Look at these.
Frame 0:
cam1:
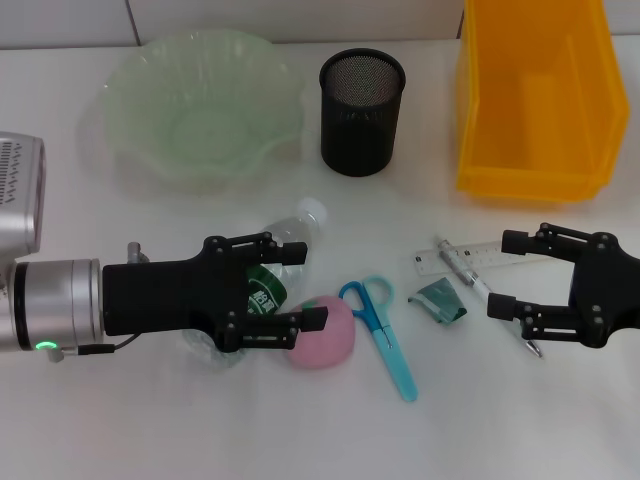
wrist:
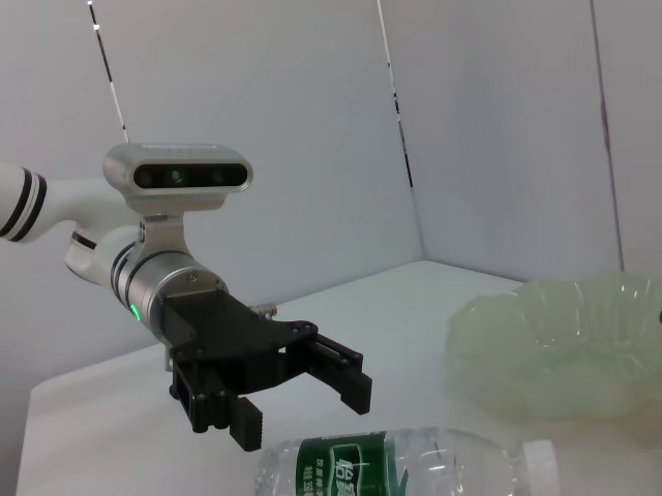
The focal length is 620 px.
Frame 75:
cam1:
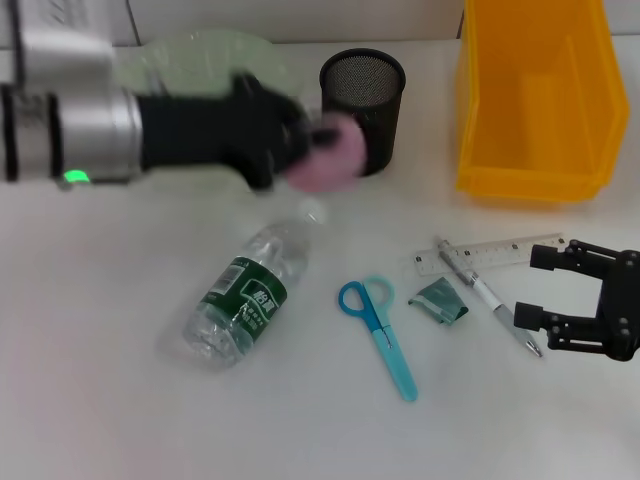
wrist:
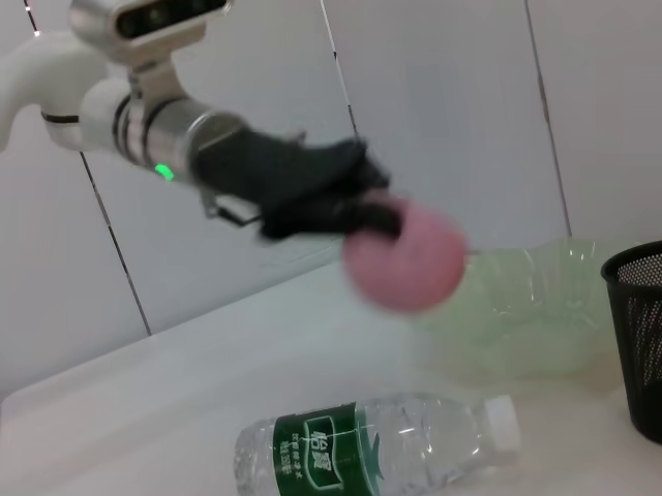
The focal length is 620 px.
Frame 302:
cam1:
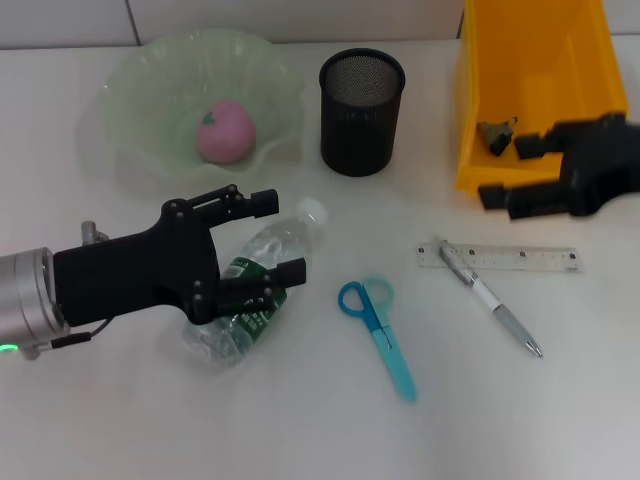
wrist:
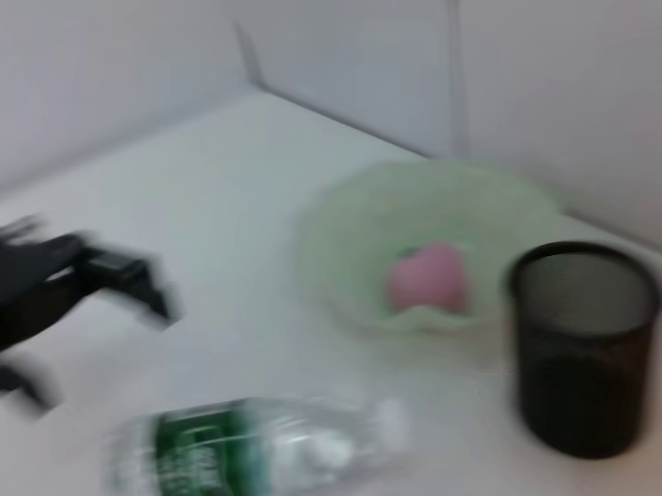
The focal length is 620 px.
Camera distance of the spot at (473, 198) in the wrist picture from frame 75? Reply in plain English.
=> 31.7 inches.
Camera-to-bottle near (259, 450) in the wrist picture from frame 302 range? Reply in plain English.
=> Maybe 14.4 inches.
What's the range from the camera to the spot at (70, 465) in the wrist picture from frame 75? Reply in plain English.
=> I'd say 22.2 inches.
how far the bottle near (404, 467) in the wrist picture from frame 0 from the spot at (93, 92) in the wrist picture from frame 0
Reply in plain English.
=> It's about 26.5 inches.
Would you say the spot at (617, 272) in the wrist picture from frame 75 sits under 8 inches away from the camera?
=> nope
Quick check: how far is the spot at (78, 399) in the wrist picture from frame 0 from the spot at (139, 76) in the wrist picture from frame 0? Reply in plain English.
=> Estimated: 16.6 inches.
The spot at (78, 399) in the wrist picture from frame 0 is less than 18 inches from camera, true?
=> nope
